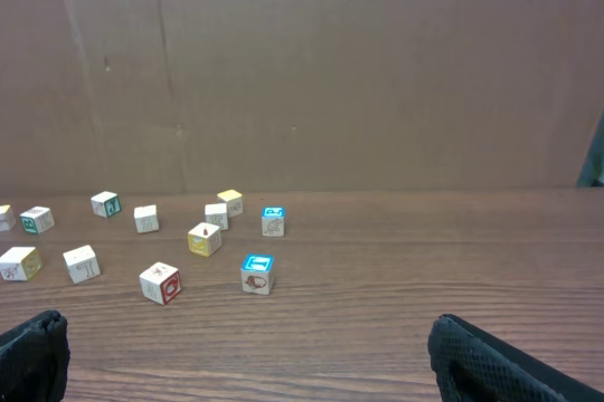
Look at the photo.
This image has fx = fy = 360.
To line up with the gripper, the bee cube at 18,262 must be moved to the right in this image.
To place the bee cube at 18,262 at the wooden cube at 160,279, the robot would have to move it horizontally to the right in the image.
